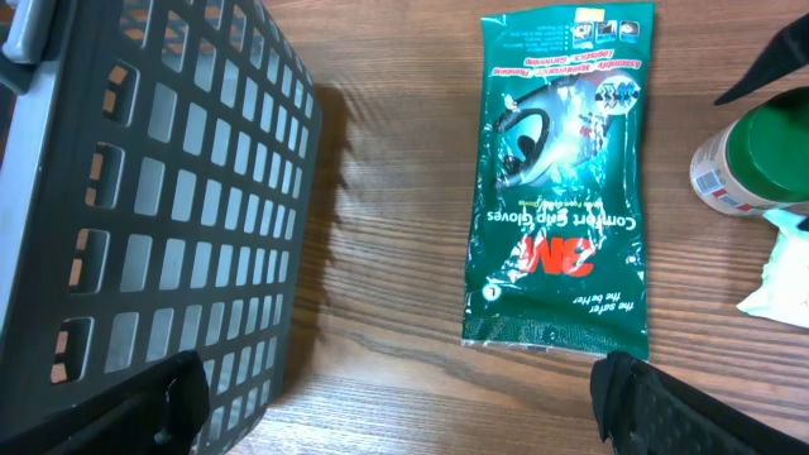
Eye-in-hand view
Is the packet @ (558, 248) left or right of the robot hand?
Right
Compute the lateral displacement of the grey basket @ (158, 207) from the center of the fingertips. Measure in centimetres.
11.9 cm left
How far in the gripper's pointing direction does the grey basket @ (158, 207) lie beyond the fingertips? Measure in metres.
0.111 m
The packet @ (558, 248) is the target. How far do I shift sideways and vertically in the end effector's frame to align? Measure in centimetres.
12.3 cm right, then 8.8 cm down
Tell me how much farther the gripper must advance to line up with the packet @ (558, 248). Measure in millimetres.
220 mm
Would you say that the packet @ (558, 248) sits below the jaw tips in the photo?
No
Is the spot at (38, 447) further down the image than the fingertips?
Yes
